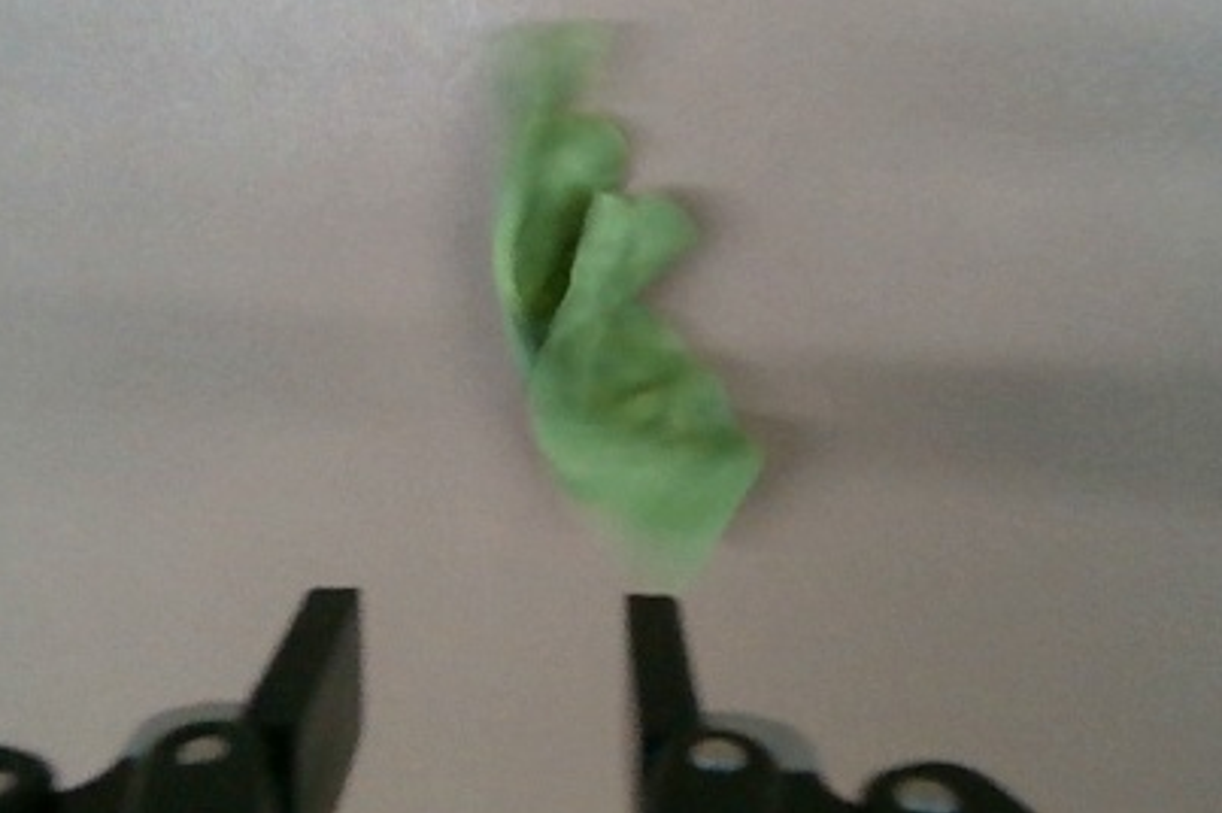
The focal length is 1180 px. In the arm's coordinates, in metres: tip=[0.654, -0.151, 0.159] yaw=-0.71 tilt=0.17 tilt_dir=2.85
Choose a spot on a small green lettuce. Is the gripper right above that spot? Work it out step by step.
Small green lettuce: pixel (607, 332)
Going straight down, the gripper lands at: (608, 399)
Error right in the image ≈ 0.001 m
Error up in the image ≈ 0.020 m
Image right, in the arm's axes = (cos(yaw), sin(yaw)) = (cos(-0.71), sin(-0.71)) = (0.758, -0.652)
Image up, in the arm's axes = (-sin(yaw), cos(yaw)) = (0.652, 0.758)
Move = error right * image right + error up * image up = 0.001 * (0.758, -0.652) + 0.020 * (0.652, 0.758) = (0.014, 0.015) m
New position = tip + move = (0.654, -0.151) + (0.014, 0.015) = (0.668, -0.136) m
Length of the move = sqrt(0.014^2 + 0.015^2) = 0.021 m
Lined up (within 0.02 m)? 0.021 >= 0.02, so no
